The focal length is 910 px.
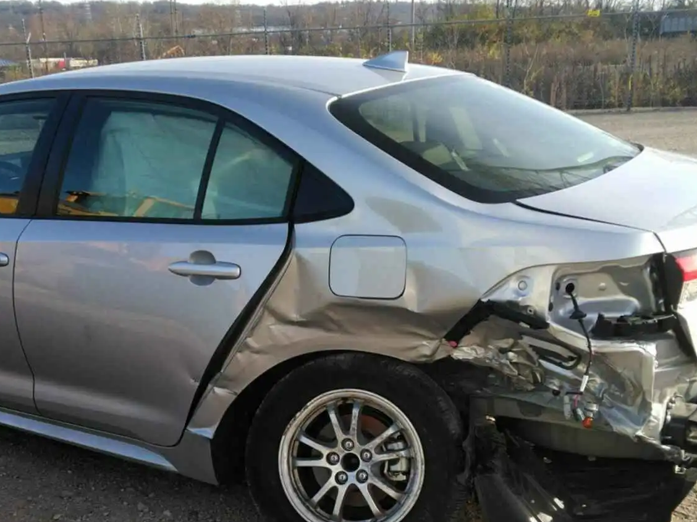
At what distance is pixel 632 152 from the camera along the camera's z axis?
12.9ft

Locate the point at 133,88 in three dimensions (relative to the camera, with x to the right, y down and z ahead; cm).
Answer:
(-88, -70, 369)

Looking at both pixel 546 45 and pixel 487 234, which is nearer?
pixel 487 234

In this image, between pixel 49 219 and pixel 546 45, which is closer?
pixel 49 219

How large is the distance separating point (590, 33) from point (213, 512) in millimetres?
24862

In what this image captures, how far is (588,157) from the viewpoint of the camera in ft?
12.0

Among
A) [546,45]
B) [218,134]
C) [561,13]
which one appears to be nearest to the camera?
[218,134]

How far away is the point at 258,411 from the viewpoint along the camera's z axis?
3241mm

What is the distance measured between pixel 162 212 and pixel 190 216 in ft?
0.46

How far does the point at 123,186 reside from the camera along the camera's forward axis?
3.58m

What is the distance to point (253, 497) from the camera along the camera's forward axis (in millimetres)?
3320

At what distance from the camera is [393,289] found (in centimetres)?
297

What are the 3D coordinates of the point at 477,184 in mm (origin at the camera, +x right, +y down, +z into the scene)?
(428, -251, 3094)

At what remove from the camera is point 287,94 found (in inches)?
135

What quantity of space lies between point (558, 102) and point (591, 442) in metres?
19.7

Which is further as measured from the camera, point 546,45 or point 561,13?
point 561,13

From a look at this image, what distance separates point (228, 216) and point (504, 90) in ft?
5.46

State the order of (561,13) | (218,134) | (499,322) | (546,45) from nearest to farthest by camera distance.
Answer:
(499,322) < (218,134) < (546,45) < (561,13)

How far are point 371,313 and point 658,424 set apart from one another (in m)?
0.95

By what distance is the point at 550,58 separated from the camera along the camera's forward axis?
2289cm

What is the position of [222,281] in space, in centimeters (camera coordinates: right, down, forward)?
(-45, 7, 322)

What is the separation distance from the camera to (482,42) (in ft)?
82.0

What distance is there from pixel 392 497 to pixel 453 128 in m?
1.41
